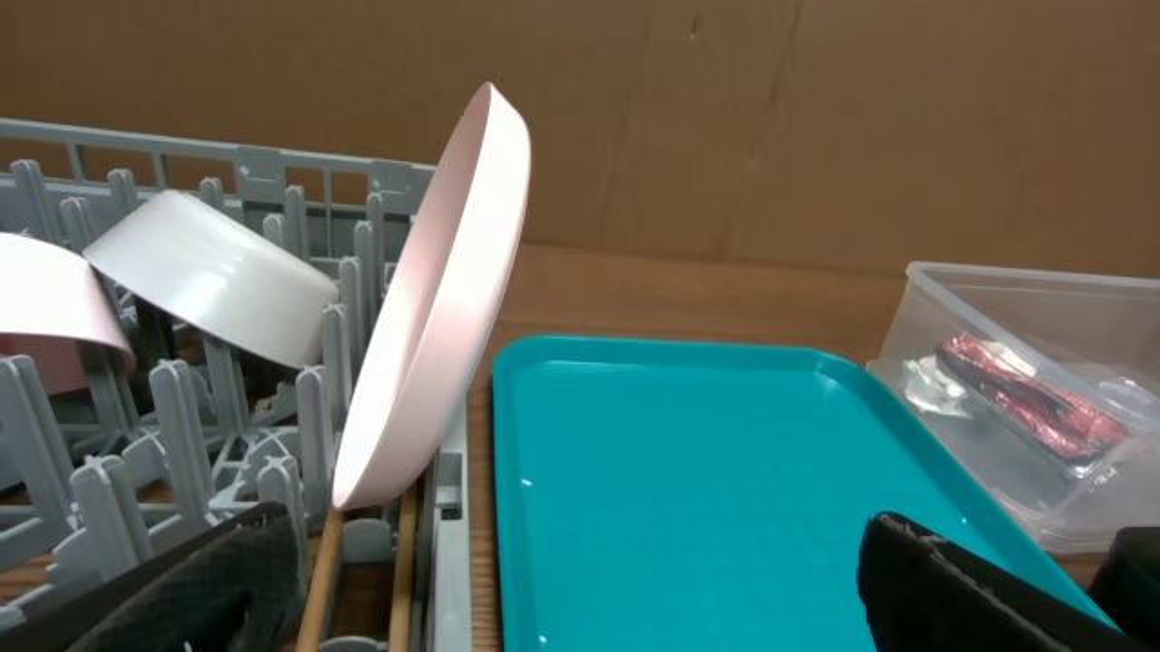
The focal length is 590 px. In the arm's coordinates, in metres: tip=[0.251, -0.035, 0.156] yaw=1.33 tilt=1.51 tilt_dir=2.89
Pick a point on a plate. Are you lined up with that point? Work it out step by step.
Plate: pixel (437, 310)
Spot straight below the gripper: below the image
Gap right in the image ≈ -0.039 m
Gap up in the image ≈ 0.081 m
Image right, in the arm's axes = (cos(yaw), sin(yaw)) = (cos(1.33), sin(1.33)) = (0.238, 0.971)
Image up, in the arm's axes = (-sin(yaw), cos(yaw)) = (-0.971, 0.238)
Move = gap right · image right + gap up · image up = -0.039 · (0.238, 0.971) + 0.081 · (-0.971, 0.238) = (-0.088, -0.019) m
New position = tip + move = (0.251, -0.035) + (-0.088, -0.019) = (0.163, -0.054) m
Length of the move = √((-0.088)² + (-0.019)²) = 0.090 m
Lined up (within 0.02 m)? 0.090 ≥ 0.02, so no
